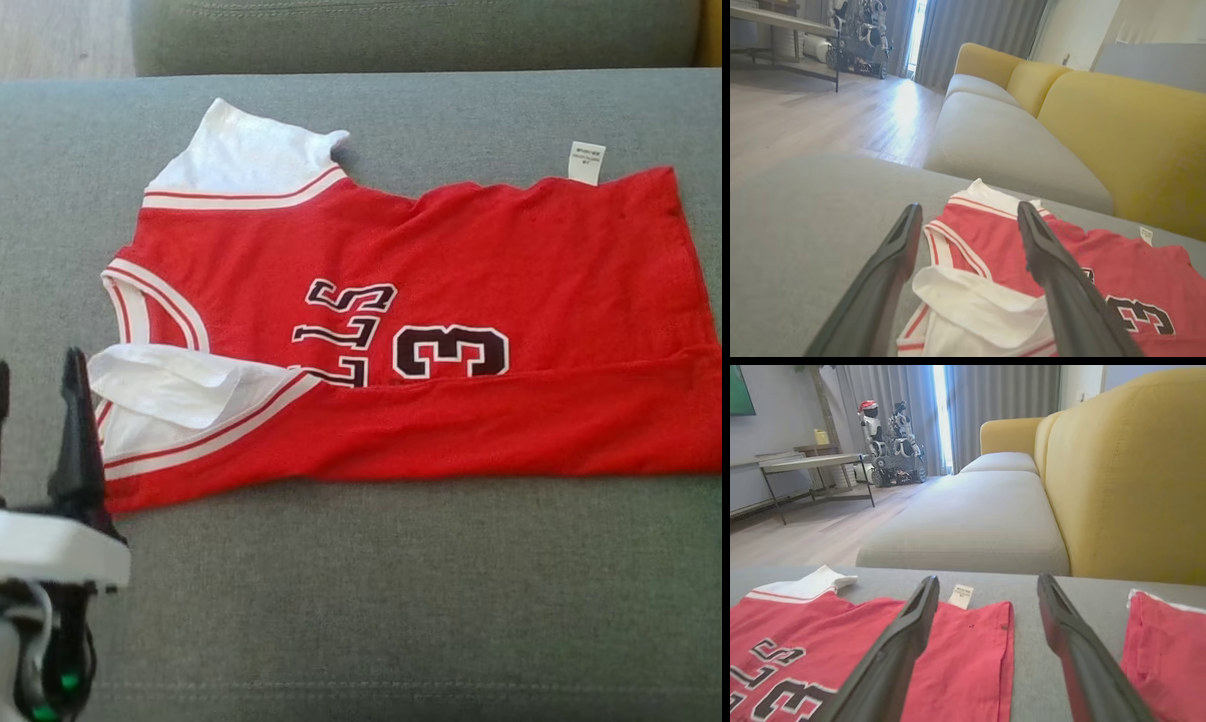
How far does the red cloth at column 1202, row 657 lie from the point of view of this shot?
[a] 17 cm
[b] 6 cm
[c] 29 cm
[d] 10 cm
a
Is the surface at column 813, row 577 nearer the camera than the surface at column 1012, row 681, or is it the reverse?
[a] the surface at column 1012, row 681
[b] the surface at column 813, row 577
a
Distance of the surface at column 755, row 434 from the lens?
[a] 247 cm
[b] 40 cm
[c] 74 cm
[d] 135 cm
a
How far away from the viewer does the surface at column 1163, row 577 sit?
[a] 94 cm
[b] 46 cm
b
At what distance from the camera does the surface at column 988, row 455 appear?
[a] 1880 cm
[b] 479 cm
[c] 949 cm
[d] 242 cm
d
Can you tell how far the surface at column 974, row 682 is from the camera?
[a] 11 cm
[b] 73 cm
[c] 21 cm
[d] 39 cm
c
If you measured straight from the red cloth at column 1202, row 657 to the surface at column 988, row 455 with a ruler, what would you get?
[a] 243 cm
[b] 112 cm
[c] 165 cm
a
